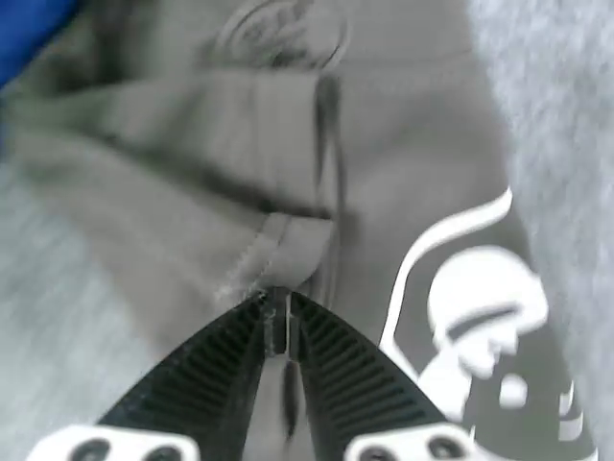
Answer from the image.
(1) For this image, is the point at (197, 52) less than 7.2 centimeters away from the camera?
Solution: Nope
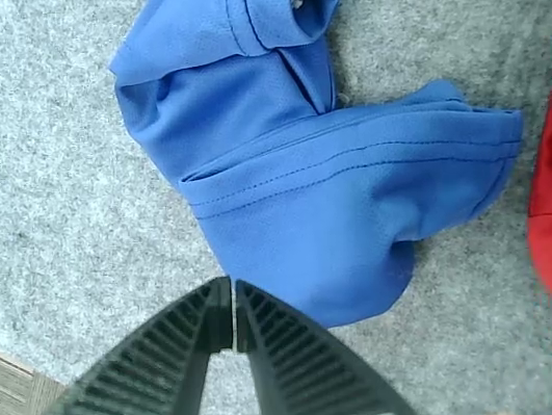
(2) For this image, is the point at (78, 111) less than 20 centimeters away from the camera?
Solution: Nope
